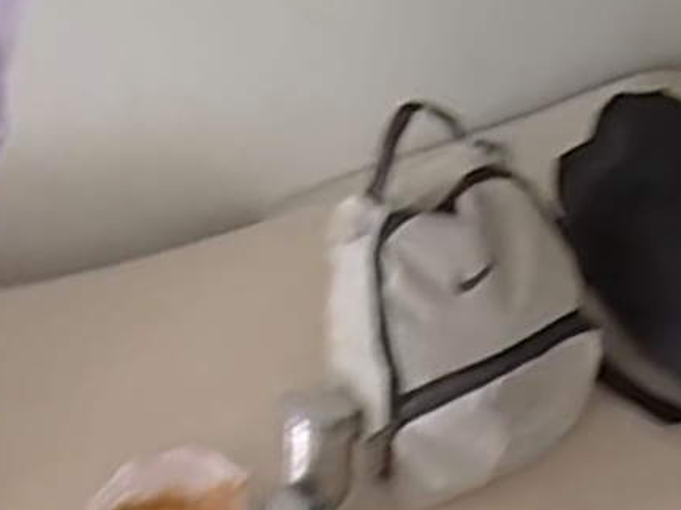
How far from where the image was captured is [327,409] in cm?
105.3

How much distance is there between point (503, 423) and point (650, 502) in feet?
0.703

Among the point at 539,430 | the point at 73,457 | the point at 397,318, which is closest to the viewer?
the point at 397,318

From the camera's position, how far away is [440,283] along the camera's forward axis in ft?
2.975

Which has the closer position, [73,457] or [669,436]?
[669,436]

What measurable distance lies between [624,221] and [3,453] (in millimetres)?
698

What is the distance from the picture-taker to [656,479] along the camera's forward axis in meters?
1.078

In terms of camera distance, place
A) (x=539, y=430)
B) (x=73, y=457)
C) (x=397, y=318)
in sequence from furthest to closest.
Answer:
(x=73, y=457) > (x=539, y=430) > (x=397, y=318)

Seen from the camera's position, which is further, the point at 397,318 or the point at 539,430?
the point at 539,430

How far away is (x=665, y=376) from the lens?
3.816 ft

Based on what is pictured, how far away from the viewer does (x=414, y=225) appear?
0.905 meters

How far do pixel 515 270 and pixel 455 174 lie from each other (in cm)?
10.6

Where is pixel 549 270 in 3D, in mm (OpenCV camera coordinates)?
(188, 14, 948)

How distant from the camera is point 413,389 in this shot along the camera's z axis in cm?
95.7

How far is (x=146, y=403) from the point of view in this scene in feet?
4.264

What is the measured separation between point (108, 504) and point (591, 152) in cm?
65.9

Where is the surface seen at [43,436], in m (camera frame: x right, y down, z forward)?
(-0.327, 0.202, 1.210)

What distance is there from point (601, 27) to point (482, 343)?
851mm

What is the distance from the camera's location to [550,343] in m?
0.960

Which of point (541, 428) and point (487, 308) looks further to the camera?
point (541, 428)

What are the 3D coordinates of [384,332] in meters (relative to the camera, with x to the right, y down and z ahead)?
(0.039, 0.067, 0.927)

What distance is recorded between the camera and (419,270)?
0.904m

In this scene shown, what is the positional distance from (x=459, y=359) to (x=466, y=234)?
11.1 centimetres
